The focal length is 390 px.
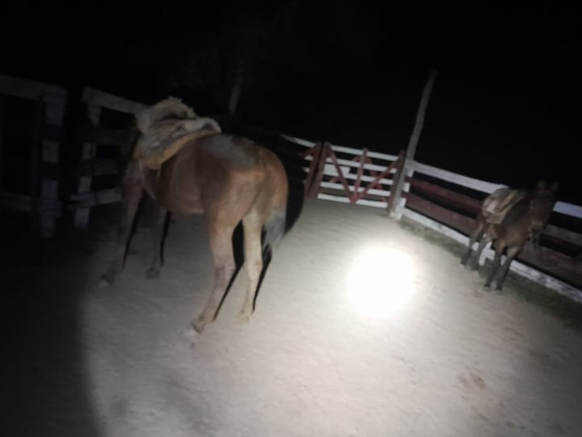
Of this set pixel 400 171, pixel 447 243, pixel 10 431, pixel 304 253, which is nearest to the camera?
pixel 10 431

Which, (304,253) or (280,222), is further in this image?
(304,253)

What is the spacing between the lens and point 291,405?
3026 mm

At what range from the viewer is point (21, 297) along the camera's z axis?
352 cm

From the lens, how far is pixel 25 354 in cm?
289

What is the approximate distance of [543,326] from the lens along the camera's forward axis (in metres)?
5.40

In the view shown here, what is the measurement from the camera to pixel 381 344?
4153 millimetres

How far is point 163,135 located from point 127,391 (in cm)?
244

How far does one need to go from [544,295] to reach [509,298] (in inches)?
29.7

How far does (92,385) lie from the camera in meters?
2.75

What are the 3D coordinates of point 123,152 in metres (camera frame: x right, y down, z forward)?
(-1.97, -0.78, 4.49)

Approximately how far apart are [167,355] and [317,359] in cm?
137

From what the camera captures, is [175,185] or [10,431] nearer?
[10,431]

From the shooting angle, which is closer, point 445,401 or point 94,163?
point 445,401

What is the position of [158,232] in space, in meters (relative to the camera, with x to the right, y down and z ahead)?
(-1.62, 0.17, 4.66)

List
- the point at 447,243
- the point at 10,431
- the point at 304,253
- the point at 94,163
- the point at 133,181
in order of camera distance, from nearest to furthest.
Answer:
the point at 10,431, the point at 133,181, the point at 94,163, the point at 304,253, the point at 447,243

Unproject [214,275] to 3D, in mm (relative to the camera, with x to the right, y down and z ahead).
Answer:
(-962, 717, 4838)

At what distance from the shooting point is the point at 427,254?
734 cm

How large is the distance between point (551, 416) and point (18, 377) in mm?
4489

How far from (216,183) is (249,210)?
0.41 metres

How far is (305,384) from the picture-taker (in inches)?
129

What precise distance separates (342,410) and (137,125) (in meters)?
3.59

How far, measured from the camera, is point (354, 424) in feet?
9.80
